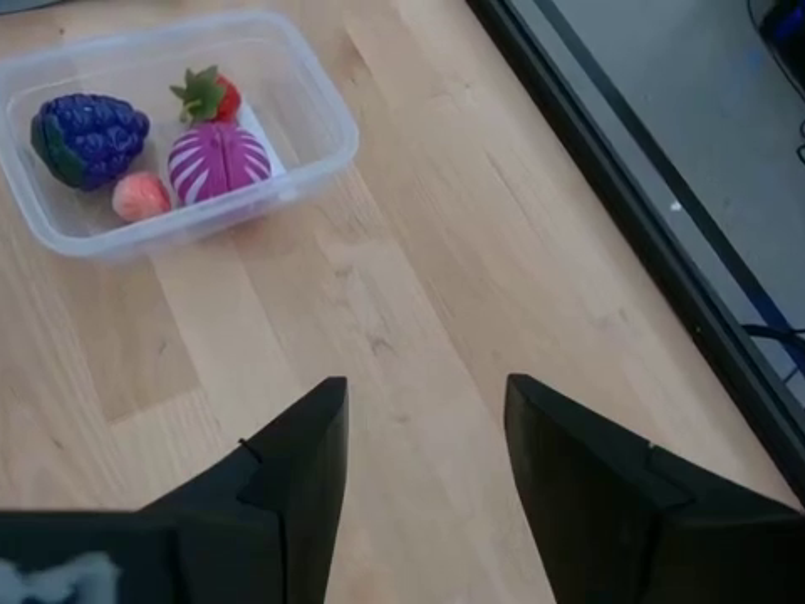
From which side of the photo should a sideways-moving cover start so that the magenta fruit at column 220, row 165 stays visible longer than the dark blue-purple fruit at column 89, row 138, left or right? left
If the strawberry at column 207, row 93 switched sides relative to the gripper, would it end up on the camera's right? yes
Which way should the wrist shift in the image, left or right, to go from hovering above the dark blue-purple fruit at column 89, row 138 to hovering above the magenta fruit at column 220, row 165? right
